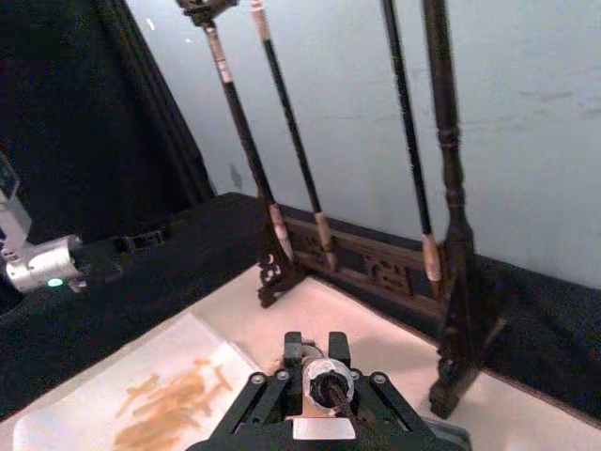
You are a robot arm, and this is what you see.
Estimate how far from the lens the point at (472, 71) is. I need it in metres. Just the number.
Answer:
0.345
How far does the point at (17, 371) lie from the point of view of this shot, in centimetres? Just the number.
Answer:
53.2
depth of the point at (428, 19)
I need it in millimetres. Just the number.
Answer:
192
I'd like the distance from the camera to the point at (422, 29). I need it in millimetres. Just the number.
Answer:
367
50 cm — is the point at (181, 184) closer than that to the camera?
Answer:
No.
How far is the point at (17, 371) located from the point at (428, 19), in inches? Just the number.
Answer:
26.3
